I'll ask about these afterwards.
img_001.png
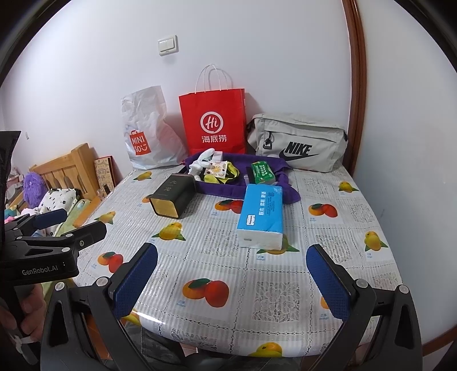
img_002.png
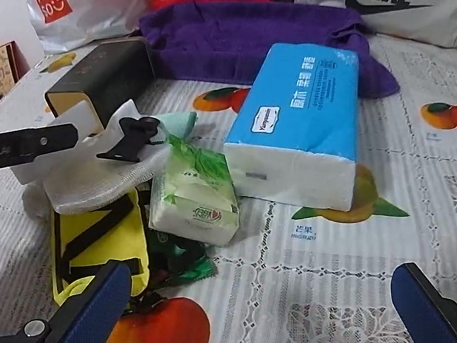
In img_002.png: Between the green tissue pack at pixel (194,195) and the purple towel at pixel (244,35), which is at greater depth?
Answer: The purple towel sits farther back.
